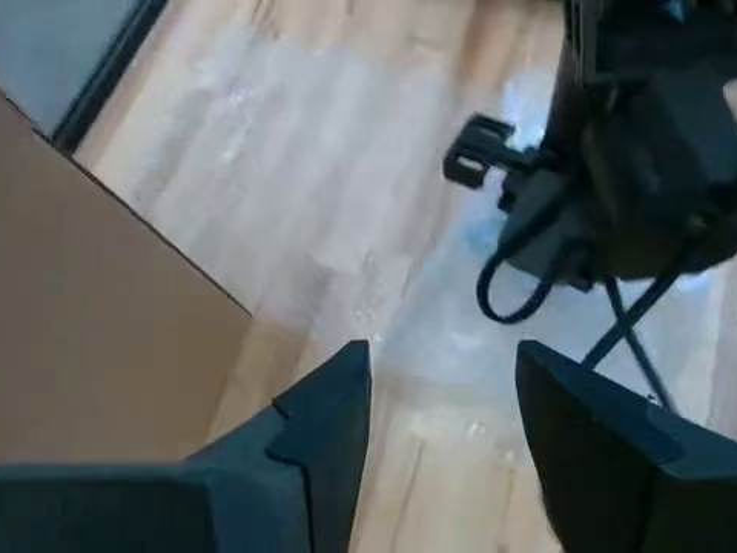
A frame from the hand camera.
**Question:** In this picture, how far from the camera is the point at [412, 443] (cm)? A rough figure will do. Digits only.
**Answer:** 40

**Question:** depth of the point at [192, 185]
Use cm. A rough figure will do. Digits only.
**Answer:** 53

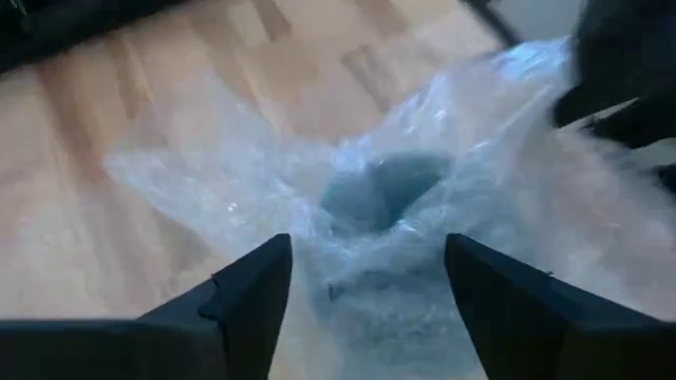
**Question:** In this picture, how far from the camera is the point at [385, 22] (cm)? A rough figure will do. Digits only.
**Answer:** 29

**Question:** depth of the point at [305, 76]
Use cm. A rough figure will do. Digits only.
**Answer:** 27

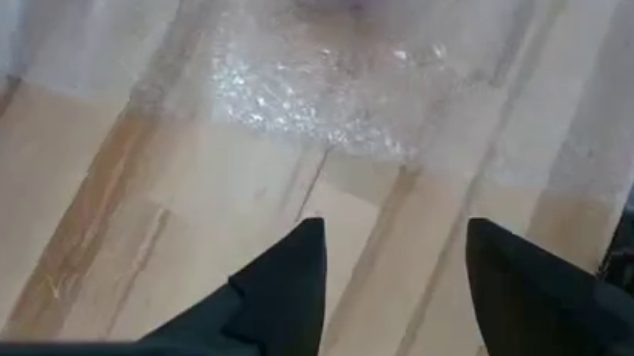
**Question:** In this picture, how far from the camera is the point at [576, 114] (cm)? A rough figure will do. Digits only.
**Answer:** 31

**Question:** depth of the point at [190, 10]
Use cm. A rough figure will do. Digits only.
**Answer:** 33

